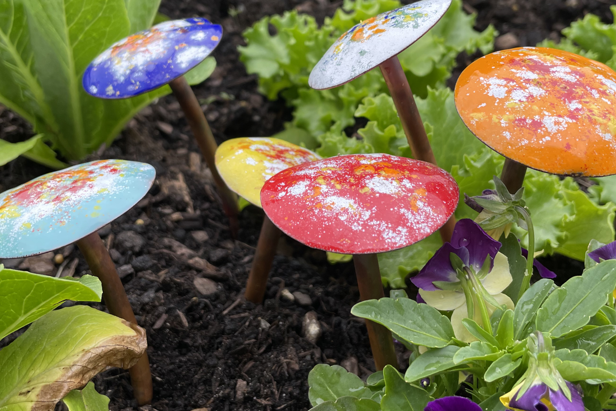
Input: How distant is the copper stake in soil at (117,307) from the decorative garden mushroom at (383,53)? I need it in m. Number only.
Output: 0.160
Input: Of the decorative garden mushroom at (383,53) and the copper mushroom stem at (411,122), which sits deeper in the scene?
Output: copper mushroom stem
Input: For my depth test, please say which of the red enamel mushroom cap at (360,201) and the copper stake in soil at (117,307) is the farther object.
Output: copper stake in soil
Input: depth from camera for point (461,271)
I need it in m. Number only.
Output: 0.331
